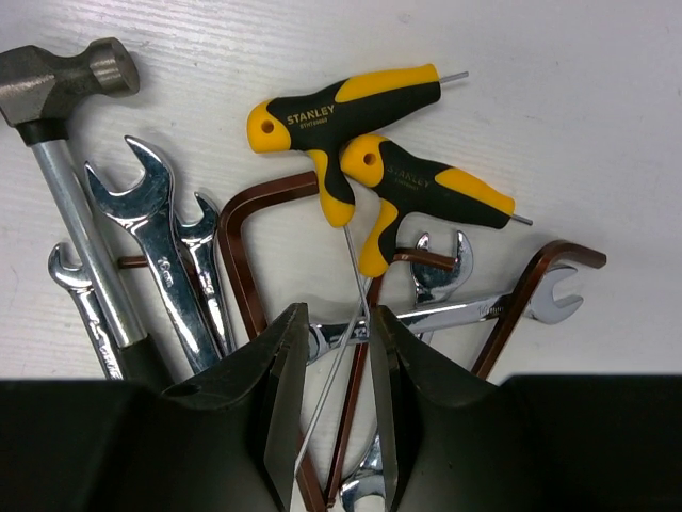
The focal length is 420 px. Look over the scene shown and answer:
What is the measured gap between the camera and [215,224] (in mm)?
176

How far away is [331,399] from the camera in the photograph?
0.674 ft

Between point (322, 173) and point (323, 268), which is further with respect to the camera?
point (323, 268)

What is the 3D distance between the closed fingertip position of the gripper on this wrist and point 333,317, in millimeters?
45

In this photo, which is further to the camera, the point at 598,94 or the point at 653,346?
the point at 653,346

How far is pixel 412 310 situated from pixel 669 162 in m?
0.136

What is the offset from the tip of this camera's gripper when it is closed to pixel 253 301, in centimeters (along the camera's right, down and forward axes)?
(-3.7, 0.0, 3.3)

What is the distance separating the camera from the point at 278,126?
16.0 cm

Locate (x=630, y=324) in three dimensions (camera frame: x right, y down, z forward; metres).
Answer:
(0.148, 0.036, 0.210)

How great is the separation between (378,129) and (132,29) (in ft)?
0.332

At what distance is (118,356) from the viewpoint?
0.605 ft

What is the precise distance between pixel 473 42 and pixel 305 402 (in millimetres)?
177

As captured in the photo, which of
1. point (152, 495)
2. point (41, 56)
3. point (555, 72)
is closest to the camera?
point (152, 495)

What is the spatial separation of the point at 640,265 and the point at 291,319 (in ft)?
0.590

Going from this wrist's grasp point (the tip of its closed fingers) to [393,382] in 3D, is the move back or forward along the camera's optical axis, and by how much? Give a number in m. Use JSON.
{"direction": "back", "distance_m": 0.069}

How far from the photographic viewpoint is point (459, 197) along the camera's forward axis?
17.2 cm

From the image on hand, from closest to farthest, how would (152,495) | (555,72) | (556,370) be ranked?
1. (152,495)
2. (555,72)
3. (556,370)

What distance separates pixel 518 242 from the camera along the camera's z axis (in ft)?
0.633

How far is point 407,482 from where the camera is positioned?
6.6cm

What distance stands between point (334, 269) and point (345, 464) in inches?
4.15

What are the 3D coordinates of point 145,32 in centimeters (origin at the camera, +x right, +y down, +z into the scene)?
(-7.3, -8.4, 15.8)

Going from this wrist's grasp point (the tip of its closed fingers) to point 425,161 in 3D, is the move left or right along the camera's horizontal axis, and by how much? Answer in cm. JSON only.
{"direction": "right", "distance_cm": 3.6}

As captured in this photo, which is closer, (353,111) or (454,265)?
(353,111)

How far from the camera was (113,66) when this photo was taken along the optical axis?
14.5 centimetres

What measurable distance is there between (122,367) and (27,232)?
69 mm

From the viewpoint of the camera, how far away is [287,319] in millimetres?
123

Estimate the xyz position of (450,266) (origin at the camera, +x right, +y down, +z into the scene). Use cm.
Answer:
(5.0, 0.5, 18.7)
